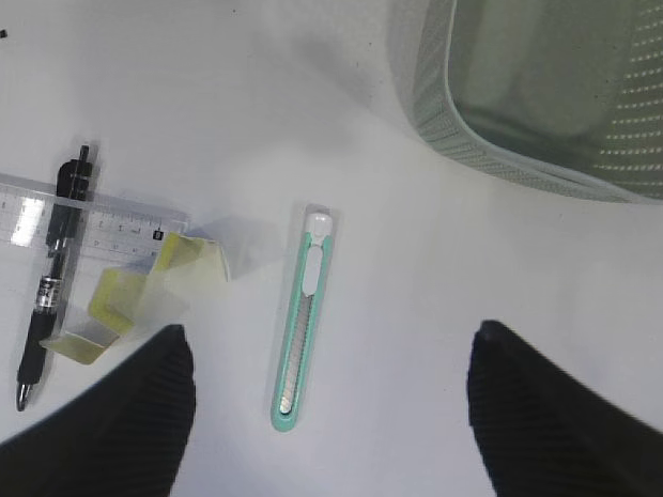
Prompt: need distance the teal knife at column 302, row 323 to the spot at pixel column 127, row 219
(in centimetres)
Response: Looks like 11.5 centimetres.

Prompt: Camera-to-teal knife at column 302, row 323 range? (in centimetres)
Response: It's roughly 30.9 centimetres from the lens.

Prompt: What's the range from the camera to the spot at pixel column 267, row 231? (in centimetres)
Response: Somewhere near 31.1 centimetres.

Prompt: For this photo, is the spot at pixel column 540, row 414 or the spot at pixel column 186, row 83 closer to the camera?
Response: Pretty sure it's the spot at pixel column 540, row 414.

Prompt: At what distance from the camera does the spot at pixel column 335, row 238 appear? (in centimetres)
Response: About 31.7 centimetres.

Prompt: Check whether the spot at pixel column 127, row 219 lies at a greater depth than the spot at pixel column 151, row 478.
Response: Yes.

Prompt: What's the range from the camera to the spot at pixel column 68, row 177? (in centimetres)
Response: 28.7 centimetres.

